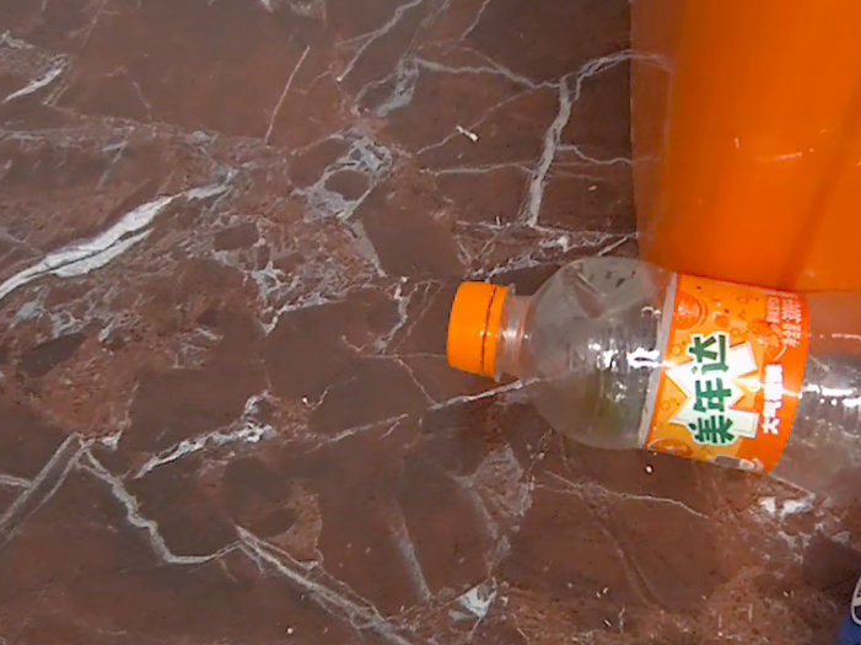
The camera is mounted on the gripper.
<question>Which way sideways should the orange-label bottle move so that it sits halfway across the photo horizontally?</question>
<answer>left</answer>
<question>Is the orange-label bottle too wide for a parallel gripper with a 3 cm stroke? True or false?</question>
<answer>True</answer>
